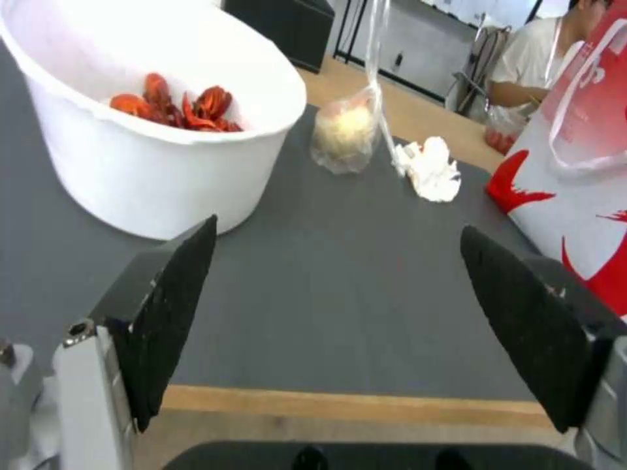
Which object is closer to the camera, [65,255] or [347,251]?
[65,255]

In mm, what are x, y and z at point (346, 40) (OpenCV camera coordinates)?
(369, -1546, 3326)

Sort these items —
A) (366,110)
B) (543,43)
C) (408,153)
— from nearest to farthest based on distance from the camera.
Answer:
(366,110), (408,153), (543,43)

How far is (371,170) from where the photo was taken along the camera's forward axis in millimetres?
469

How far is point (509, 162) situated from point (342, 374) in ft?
1.570

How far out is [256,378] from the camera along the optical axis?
22.1 cm

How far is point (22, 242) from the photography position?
218 mm

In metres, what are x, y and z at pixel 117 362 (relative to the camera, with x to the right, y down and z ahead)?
(-0.046, 0.022, 0.075)

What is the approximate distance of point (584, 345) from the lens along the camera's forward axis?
0.074 metres

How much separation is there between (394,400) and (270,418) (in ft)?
0.317

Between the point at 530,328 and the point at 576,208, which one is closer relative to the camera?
the point at 530,328

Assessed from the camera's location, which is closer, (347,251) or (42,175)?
(42,175)

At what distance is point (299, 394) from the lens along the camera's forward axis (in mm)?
225

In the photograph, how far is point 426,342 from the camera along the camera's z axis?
0.296 meters

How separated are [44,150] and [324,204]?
0.875 ft

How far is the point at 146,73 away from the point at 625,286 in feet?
1.971

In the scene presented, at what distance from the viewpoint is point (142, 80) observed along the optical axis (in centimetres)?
34.5

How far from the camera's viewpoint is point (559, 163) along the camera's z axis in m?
0.443

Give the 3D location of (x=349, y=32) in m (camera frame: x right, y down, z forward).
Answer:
(0.392, -1.593, 3.282)

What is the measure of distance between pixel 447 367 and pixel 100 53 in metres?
0.390

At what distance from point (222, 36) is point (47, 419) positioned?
1.159 ft

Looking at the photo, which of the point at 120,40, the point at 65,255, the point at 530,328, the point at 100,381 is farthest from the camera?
the point at 120,40

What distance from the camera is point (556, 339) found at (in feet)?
0.268
